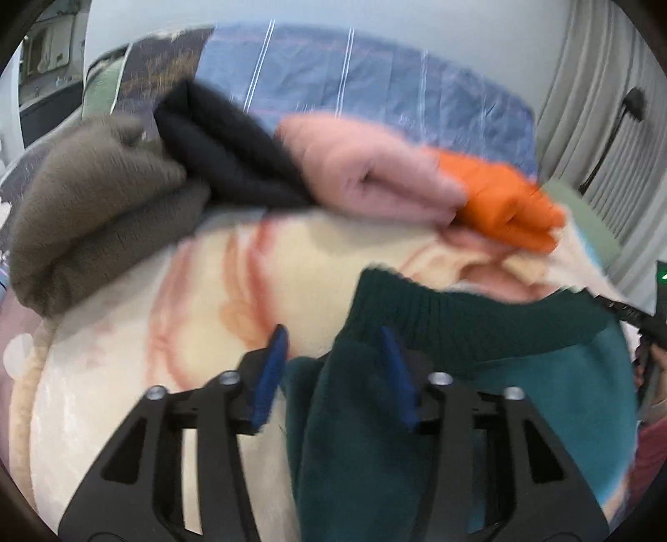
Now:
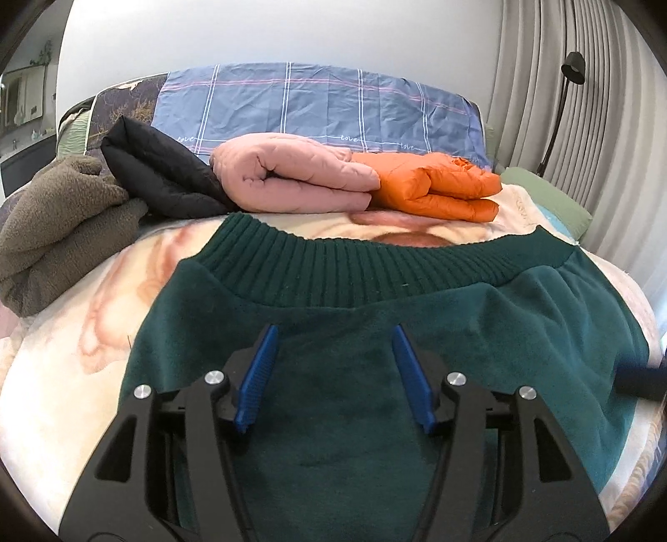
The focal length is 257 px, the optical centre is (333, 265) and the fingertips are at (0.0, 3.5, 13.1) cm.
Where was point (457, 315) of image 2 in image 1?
[539, 380]
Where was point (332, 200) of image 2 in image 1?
[422, 213]
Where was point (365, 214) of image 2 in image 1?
[450, 233]
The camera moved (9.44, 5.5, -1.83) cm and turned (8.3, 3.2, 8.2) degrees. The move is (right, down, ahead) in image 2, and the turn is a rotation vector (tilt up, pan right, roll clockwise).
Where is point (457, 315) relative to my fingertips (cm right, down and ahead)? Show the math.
Match in image 1: (539, 380)
Lens distortion: too large to triangulate
Depth: about 15.3 cm
Right of the camera: about 8.2 cm
Down from the camera: about 3.3 cm
Offset = (right, down, depth) - fingertips = (8.2, 3.3, 15.3) - (0.0, 3.5, 13.1) = (8.2, -0.2, 2.2) cm
Between the fingers? no
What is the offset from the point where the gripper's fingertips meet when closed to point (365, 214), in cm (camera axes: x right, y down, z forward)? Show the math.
Match in image 1: (450, 233)
Lens distortion: too large to triangulate
Depth: about 36.2 cm
Right of the camera: about 4.5 cm
Down from the camera: about -7.4 cm
Offset = (right, down, depth) - fingertips = (4.5, -7.4, 36.2) - (0.0, 3.5, 13.1) = (4.5, -10.9, 23.1) cm
Between the fingers? no
